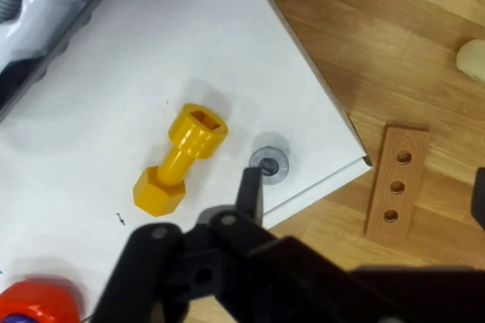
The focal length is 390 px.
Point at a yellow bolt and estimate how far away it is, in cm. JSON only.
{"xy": [178, 162], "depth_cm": 22.4}
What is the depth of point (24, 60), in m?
0.186
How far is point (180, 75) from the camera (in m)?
0.230
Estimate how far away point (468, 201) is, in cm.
38.0
